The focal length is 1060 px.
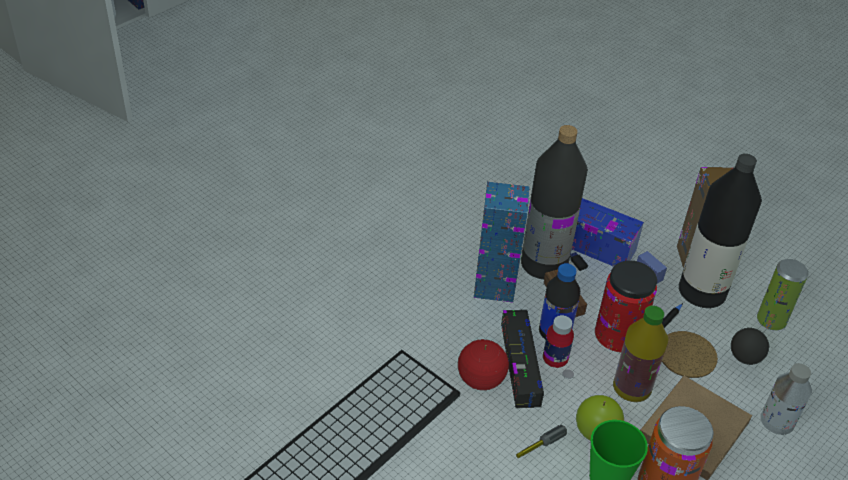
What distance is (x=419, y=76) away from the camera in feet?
7.716

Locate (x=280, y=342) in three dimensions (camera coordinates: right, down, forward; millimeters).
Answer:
(-243, 173, 1790)

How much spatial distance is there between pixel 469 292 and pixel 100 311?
0.643 metres

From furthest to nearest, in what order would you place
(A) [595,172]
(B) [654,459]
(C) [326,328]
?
(A) [595,172] > (C) [326,328] > (B) [654,459]

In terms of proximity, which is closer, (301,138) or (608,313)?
(608,313)

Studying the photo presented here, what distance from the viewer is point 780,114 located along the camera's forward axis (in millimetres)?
2315

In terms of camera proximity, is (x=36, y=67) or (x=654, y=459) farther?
(x=36, y=67)

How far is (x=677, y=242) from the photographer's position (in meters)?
2.011

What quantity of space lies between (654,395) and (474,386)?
0.994 ft

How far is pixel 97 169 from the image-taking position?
6.824 feet

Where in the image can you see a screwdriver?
(545, 439)

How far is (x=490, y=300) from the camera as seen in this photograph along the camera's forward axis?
1881 millimetres

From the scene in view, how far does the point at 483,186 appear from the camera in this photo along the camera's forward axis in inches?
82.63

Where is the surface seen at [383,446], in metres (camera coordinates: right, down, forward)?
(-0.062, 0.318, 1.630)

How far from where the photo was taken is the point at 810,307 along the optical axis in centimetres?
190.6

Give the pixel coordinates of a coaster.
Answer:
(689, 355)

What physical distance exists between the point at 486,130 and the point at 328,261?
0.503 meters

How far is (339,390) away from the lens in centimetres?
172.4

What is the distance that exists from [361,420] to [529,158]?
0.746 meters
